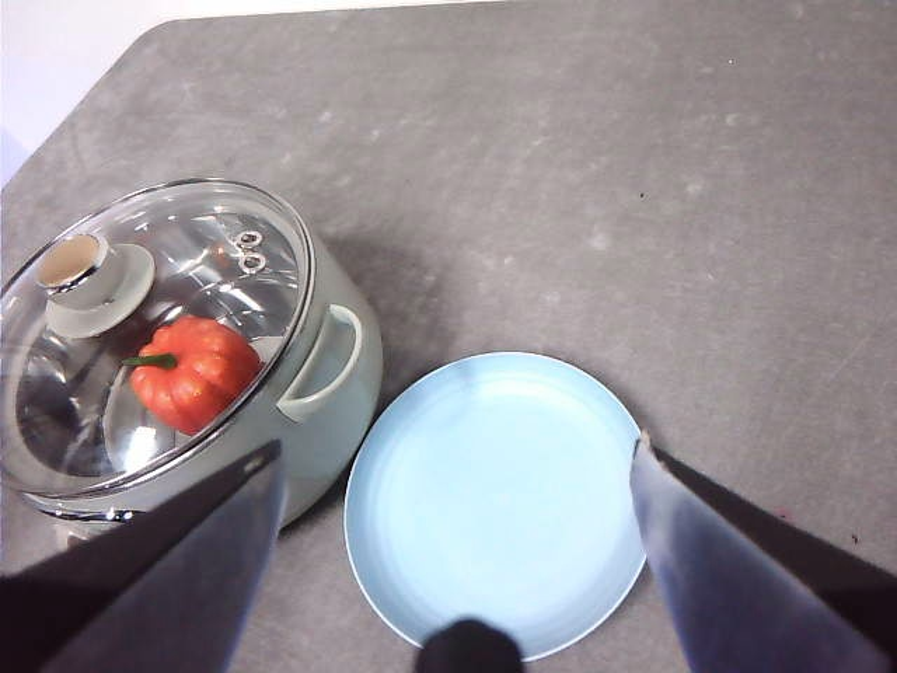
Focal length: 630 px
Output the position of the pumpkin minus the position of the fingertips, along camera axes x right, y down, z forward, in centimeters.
(-16.9, -0.2, 27.6)

